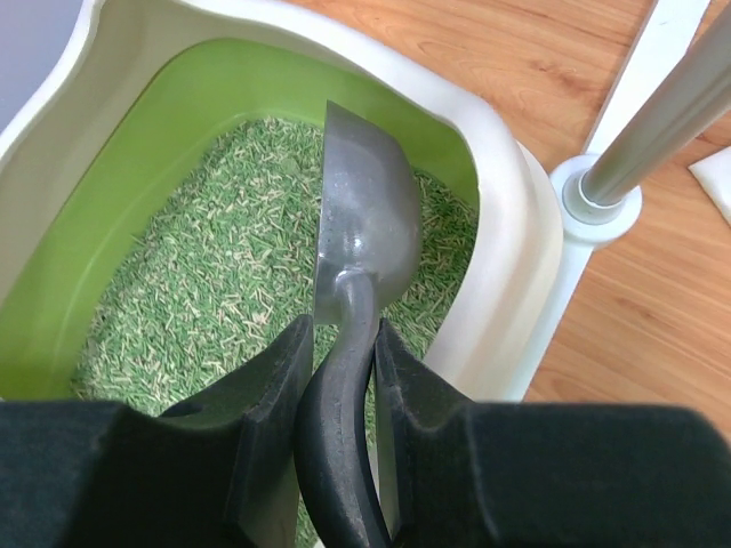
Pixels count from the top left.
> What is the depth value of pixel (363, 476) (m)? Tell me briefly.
0.090 m from the camera.
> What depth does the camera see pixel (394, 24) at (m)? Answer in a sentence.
I'd say 0.349 m.
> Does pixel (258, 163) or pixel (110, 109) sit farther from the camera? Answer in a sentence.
The more distant is pixel (258, 163).
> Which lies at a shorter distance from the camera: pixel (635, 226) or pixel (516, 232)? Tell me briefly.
Pixel (516, 232), it seems.
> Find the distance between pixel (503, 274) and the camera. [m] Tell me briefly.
About 0.156 m.
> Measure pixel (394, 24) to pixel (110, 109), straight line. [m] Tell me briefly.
Close to 0.220 m.
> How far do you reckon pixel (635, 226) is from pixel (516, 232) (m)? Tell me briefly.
approx 0.183 m
